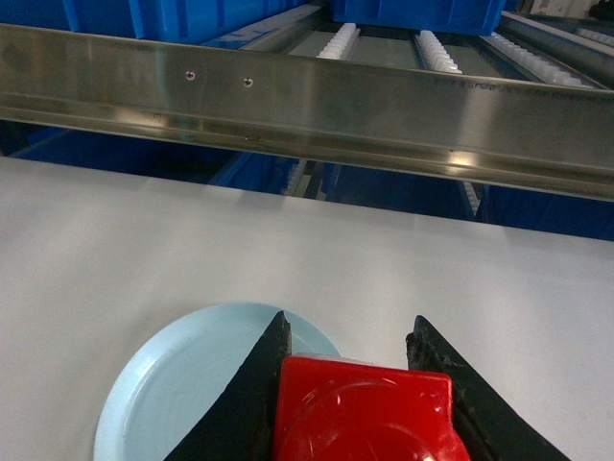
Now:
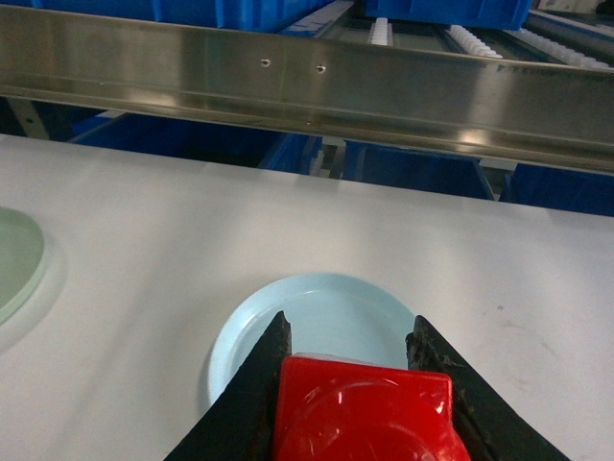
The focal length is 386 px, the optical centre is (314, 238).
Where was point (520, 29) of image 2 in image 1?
[492, 34]
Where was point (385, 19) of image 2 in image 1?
[352, 24]
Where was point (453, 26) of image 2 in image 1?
[422, 31]
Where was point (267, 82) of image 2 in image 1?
[194, 96]
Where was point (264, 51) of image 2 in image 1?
[187, 63]
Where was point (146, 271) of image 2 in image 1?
[61, 299]
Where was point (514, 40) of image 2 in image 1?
[487, 46]
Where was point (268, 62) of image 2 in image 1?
[193, 75]
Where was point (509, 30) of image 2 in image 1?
[481, 35]
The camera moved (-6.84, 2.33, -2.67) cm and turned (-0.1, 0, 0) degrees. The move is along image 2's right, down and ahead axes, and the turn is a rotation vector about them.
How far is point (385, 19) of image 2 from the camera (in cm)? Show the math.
Match in image 1: (352, 24)
Lens distortion: small
Without the rotation = (352, 24) rotated by (0.1, 0, 0) degrees = (352, 23)
Parallax in x = 352 - 385 = -33 px
Pixels from centre = 352 - 314 = 38 px
Depth = (focal length * move right - pixels from centre * move ahead) / parallax = (386 * (-6.84) - 38 * (-2.67)) / (-33) = (-2640.24 - (-101.46)) / (-33) = -2538.78 / (-33) = 76.9 cm
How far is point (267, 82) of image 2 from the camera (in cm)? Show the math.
Match in image 1: (194, 96)
Lens distortion: small
Without the rotation = (194, 96) rotated by (0.1, 0, 0) degrees = (194, 95)
Parallax in x = 194 - 267 = -73 px
Pixels from centre = 194 - 314 = -120 px
Depth = (focal length * move right - pixels from centre * move ahead) / parallax = (386 * (-6.84) - (-120) * (-2.67)) / (-73) = (-2640.24 - 320.4) / (-73) = -2960.64 / (-73) = 40.6 cm
